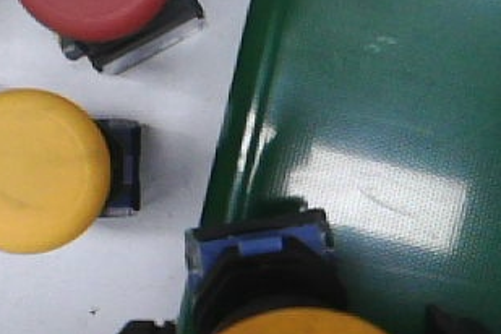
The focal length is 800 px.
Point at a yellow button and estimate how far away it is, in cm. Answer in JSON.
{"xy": [23, 161], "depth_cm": 18.2}
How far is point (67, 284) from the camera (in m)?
0.259
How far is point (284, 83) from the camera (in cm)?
19.0
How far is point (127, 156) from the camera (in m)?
0.231
